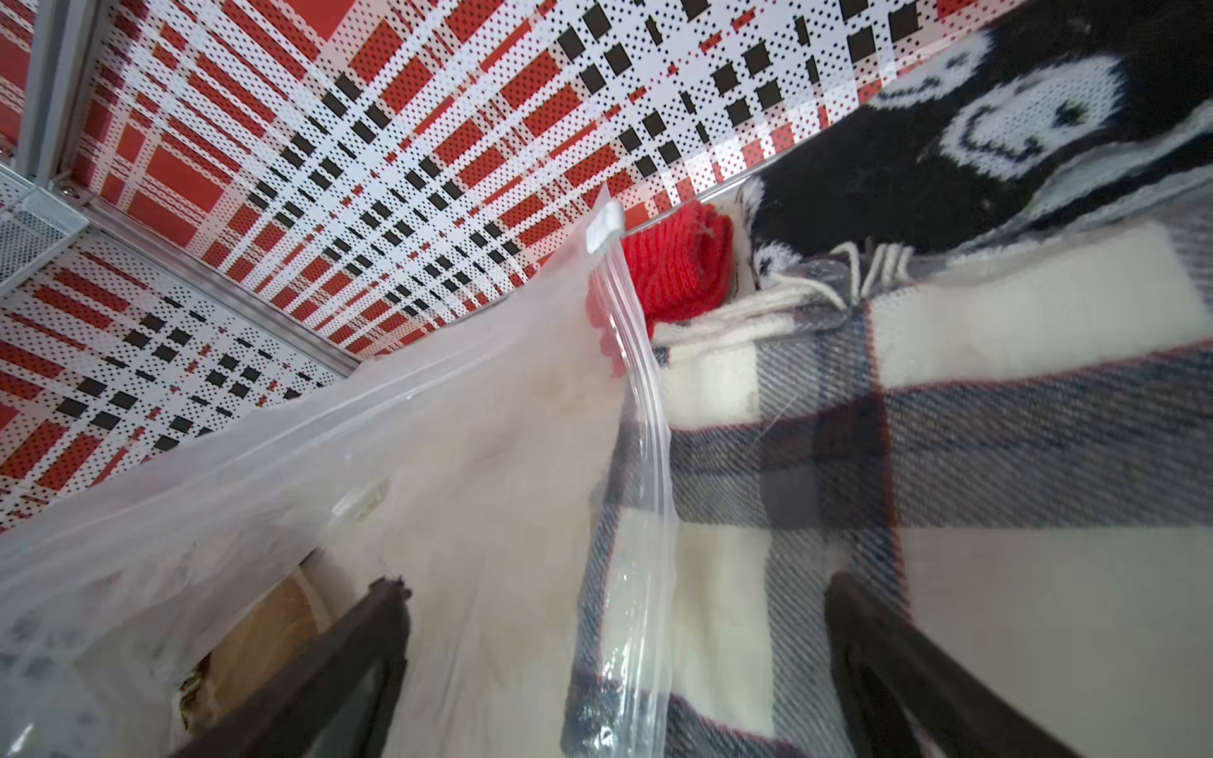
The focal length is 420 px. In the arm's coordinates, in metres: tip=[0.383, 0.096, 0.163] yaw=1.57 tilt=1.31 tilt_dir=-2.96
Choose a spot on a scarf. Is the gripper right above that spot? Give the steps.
Scarf: pixel (984, 406)
Going straight down, the gripper lands at: (771, 702)
Error right in the image ≈ 0.102 m
Error up in the image ≈ 0.064 m
Image right, in the arm's axes = (cos(yaw), sin(yaw)) = (cos(1.57), sin(1.57)) = (0.001, 1.000)
Image up, in the arm's axes = (-sin(yaw), cos(yaw)) = (-1.000, 0.001)
Move = error right * image right + error up * image up = 0.102 * (0.001, 1.000) + 0.064 * (-1.000, 0.001) = (-0.064, 0.102) m
Target = tip + move = (0.383, 0.096) + (-0.064, 0.102) = (0.319, 0.198) m
Length of the move = sqrt((-0.064)^2 + 0.102^2) = 0.120 m
Lined up (within 0.02 m)? 0.120 >= 0.02, so no
